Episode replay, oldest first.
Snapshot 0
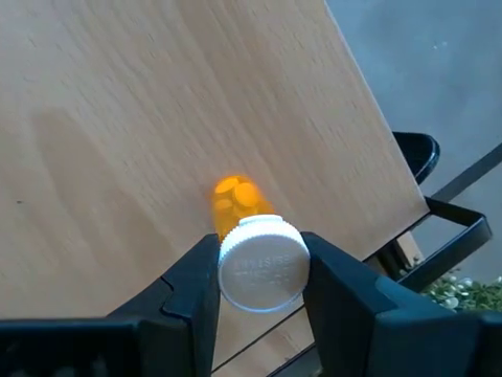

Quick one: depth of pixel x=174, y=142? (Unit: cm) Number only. 13.8
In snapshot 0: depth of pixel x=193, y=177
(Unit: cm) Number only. 14.3
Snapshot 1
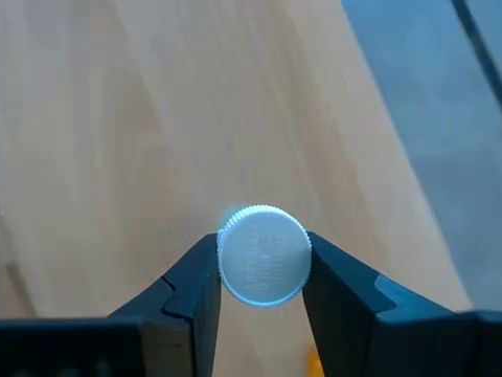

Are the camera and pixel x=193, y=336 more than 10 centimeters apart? no
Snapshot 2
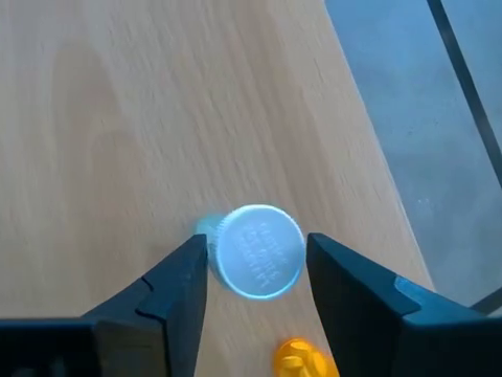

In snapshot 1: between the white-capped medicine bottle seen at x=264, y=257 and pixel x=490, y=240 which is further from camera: pixel x=490, y=240
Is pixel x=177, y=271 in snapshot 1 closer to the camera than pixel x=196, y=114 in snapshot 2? yes
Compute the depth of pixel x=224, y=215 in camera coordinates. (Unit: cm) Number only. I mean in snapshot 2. 15.1
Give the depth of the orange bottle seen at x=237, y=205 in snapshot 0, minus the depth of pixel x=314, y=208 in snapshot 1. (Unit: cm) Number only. -3.4
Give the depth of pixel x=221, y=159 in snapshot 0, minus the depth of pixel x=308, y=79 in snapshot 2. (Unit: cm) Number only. -2.4
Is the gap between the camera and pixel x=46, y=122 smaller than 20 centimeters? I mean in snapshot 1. yes
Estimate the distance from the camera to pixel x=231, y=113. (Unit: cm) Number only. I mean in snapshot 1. 16.4
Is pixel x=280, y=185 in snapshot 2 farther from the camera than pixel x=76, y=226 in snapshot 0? yes
